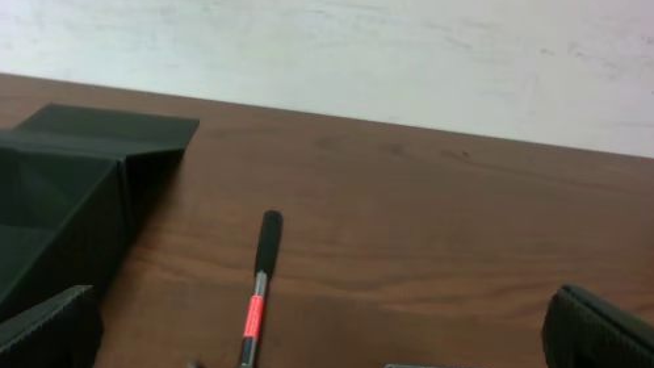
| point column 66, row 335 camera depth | 8.0 cm. |
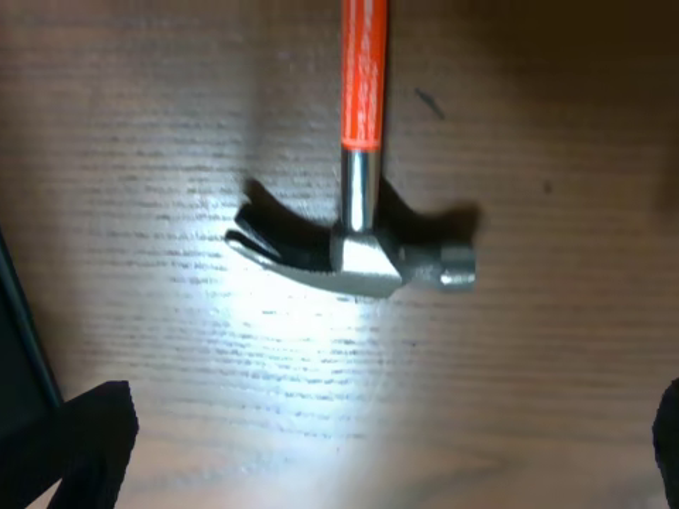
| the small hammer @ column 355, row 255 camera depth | 12.1 cm. |
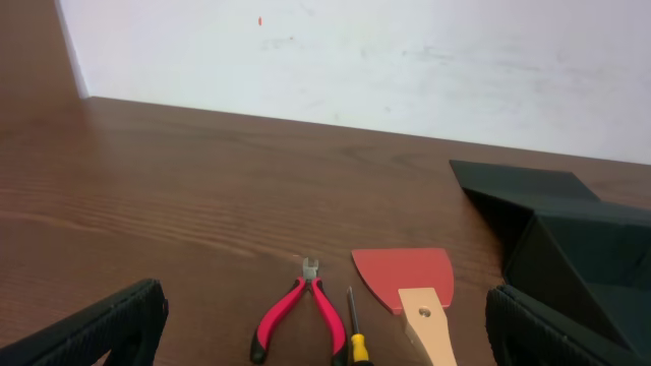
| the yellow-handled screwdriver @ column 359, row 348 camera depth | 24.5 cm. |
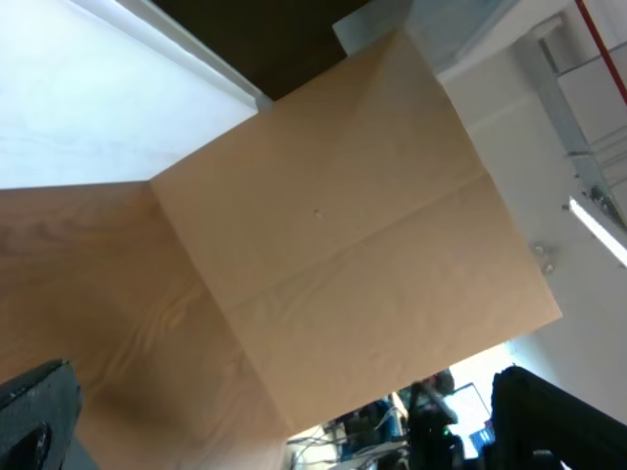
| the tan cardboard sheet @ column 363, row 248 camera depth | 109.1 cm. |
